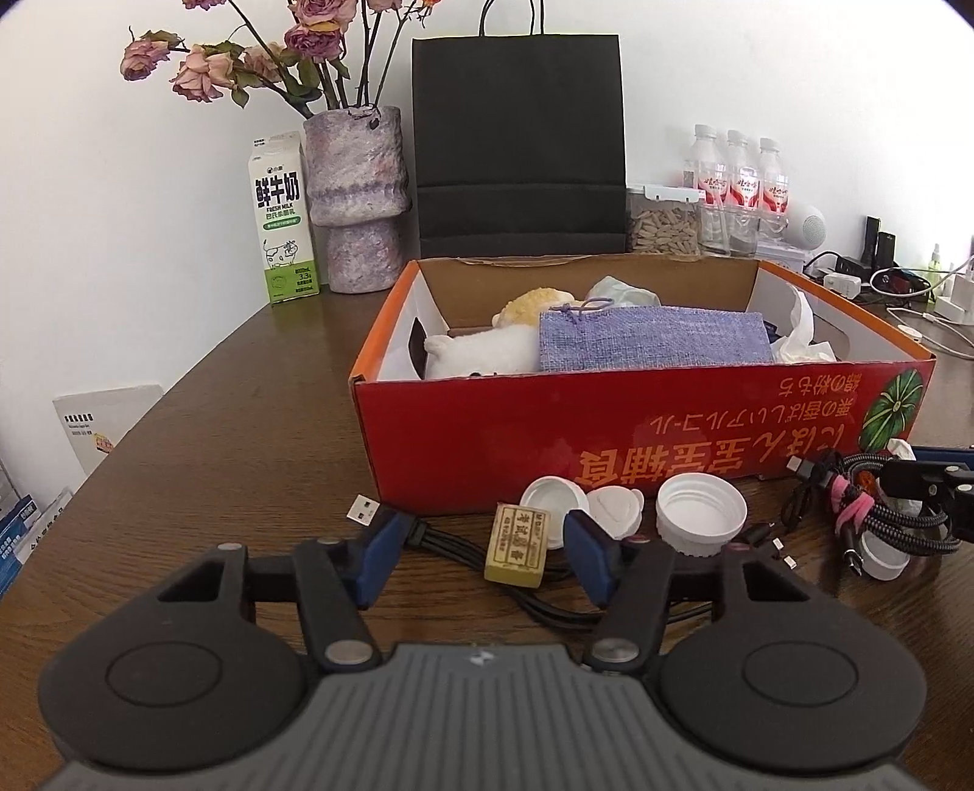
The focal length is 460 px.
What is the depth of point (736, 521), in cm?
16.8
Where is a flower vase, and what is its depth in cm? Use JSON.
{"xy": [357, 201], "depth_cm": 49.4}
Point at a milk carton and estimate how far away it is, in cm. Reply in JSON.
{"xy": [283, 219], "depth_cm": 52.5}
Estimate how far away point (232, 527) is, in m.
0.204
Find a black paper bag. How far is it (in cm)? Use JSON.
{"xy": [518, 146], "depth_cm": 47.9}
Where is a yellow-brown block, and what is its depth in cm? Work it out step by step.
Pixel: (519, 543)
Edges: (489, 541), (547, 550)
Size in pixels = √((547 − 489)² + (550 − 541)²) = 59 px
True size ≈ 2.2 cm
Depth = focal length × true size / size in pixels = 460 × 2.2 / 59 = 17.2 cm
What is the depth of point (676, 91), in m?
0.518
